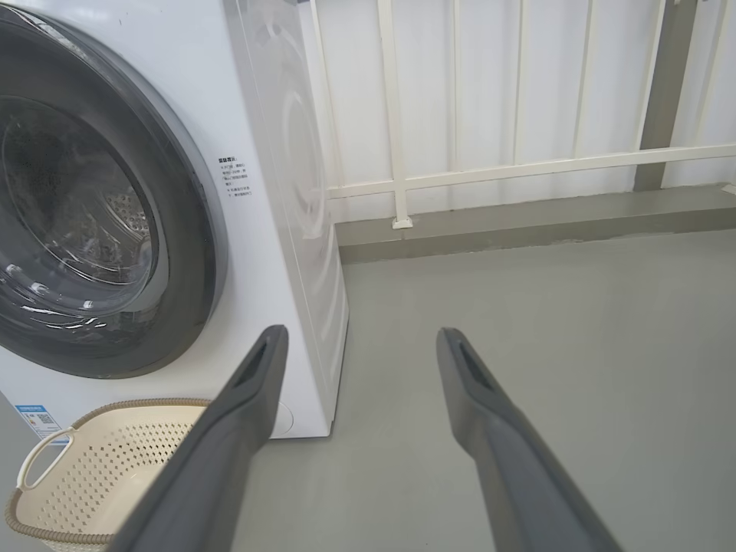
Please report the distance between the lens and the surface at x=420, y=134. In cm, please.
Looks like 118.4 centimetres.
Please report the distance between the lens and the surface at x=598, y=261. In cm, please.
Looks like 106.1 centimetres.
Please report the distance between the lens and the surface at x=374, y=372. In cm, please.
Looks like 77.1 centimetres.
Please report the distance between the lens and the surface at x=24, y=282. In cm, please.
Looks like 50.5 centimetres.
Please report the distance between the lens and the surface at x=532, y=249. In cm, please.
Looks like 118.4 centimetres.
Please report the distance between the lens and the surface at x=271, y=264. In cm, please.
Looks like 46.8 centimetres.
